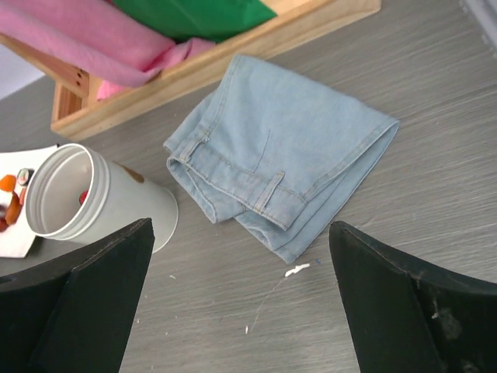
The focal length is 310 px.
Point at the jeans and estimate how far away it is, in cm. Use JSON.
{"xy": [276, 148], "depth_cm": 39.4}
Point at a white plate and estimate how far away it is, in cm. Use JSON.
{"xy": [16, 240], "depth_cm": 53.1}
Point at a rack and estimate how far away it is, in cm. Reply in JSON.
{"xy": [80, 116], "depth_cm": 51.7}
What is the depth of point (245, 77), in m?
0.43
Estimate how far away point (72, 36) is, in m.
0.37
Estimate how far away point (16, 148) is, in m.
0.65
